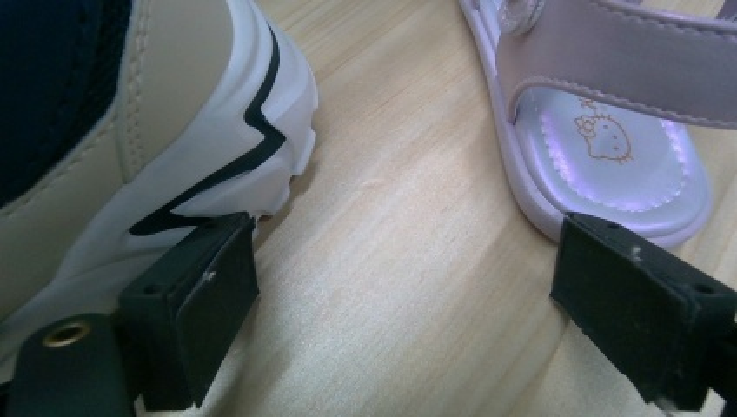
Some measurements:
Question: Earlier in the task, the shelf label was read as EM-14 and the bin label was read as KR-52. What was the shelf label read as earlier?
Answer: The shelf label was read as EM-14.

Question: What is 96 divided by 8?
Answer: 96 divided by 8 is 12.

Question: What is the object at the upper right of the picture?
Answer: It is a shiny light purple sandal.

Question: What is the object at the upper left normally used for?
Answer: It is normally worn on the foot for walking or sports.

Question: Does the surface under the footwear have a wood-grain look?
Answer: Yes, the surface has a pale wood-grain look.

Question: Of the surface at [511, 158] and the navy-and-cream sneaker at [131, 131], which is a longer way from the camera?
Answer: the surface at [511, 158]

